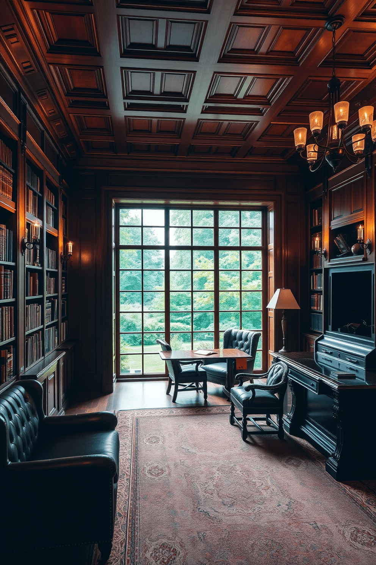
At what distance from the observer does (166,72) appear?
3.68m

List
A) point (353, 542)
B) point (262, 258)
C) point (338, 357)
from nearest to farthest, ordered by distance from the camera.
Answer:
point (353, 542)
point (338, 357)
point (262, 258)

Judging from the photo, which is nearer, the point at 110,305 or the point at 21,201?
the point at 21,201

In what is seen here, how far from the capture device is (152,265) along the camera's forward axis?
668 cm

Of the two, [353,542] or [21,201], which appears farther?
[21,201]

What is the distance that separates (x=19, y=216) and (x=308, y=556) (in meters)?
3.41

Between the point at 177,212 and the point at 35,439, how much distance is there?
4819mm

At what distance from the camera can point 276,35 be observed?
10.4 feet

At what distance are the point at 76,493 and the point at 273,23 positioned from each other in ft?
12.3

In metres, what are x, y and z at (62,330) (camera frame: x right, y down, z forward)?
(-1.86, 0.72, 5.37)

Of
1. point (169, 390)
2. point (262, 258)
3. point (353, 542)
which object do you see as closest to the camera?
point (353, 542)

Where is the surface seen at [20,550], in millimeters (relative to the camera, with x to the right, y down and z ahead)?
(-934, 1495, 2020)

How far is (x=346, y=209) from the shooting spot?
16.1 ft

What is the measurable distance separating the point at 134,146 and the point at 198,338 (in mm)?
3474

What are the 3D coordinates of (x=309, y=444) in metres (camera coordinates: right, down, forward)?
(1.28, 1.71, 3.82)

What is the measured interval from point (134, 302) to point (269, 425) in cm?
331

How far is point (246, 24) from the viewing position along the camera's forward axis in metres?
3.04

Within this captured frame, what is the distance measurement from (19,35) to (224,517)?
4026 mm

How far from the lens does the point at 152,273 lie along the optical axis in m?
6.67

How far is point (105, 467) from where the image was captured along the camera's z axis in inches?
84.0

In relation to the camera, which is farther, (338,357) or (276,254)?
(276,254)

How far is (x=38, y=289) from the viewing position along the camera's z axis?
4.16 meters

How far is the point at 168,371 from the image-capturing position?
20.9 feet
